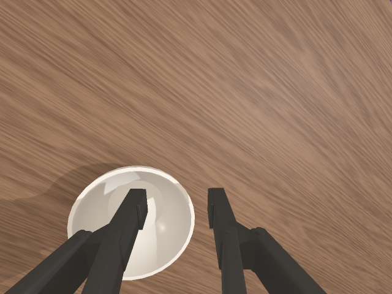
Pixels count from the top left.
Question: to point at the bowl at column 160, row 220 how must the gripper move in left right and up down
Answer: 21 millimeters to the left and 52 millimeters down

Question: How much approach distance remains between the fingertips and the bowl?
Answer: 41 millimeters

